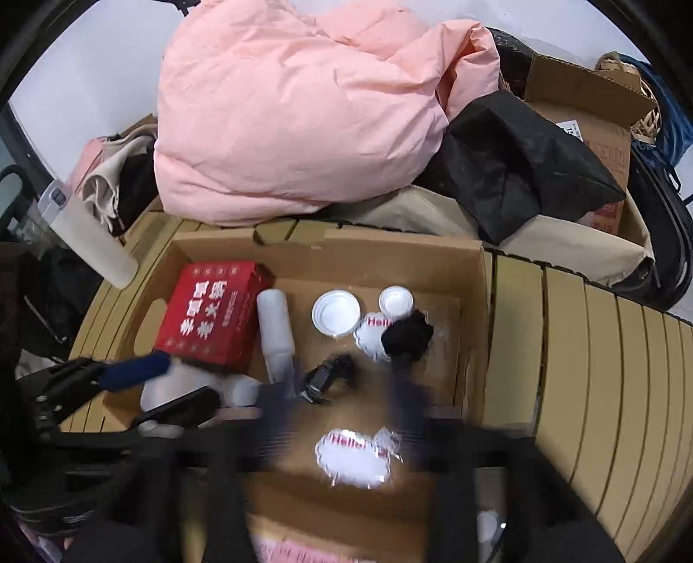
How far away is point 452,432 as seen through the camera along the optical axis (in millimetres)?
68

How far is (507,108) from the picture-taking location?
0.565 feet

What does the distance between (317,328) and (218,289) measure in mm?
106

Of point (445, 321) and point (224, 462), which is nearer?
point (224, 462)

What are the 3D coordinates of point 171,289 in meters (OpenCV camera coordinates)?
(-0.197, -0.005, 0.262)

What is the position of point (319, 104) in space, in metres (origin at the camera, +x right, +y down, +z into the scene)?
(-0.020, -0.163, 0.187)

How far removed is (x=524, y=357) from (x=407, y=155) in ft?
0.70

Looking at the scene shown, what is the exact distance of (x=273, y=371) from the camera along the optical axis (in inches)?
8.22

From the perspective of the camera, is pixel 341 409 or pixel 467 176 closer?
pixel 341 409

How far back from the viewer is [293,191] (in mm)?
256

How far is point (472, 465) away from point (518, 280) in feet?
0.76

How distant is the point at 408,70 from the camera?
0.614 ft

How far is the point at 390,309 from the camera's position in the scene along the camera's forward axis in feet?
0.74

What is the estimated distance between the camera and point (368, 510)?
15.4 cm

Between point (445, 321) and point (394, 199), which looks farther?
point (394, 199)

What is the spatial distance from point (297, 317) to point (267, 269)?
0.06 m

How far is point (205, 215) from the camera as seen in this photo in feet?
1.00

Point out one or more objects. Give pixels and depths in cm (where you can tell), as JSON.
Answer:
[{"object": "desk", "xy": [607, 346]}, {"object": "black cloth", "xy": [511, 169], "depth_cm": 21.4}, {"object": "big pink blanket", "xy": [302, 108], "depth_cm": 18.9}]
